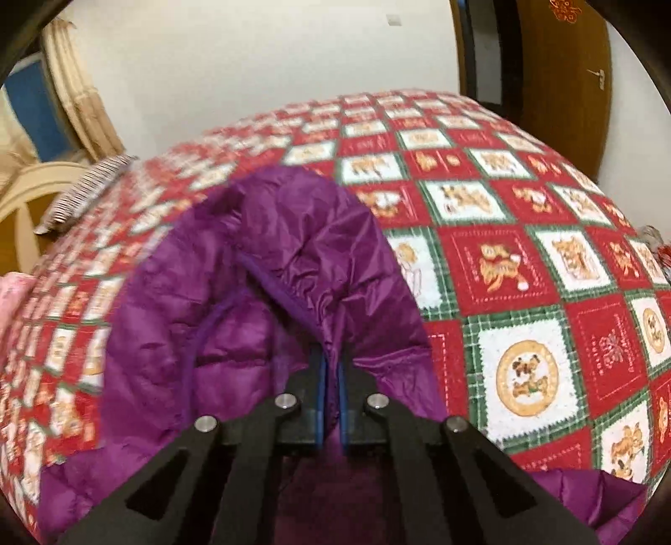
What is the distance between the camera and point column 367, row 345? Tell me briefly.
Somewhere near 0.134m.
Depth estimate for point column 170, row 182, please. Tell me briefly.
That's 0.502m.
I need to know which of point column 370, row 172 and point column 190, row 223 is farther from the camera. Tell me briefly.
Point column 370, row 172 is more distant.
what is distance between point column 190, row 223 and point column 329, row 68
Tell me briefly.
Around 1.722m.
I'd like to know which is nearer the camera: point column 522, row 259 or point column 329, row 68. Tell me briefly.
Point column 522, row 259 is nearer the lens.
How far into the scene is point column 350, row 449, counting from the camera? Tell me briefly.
0.069m, roughly.
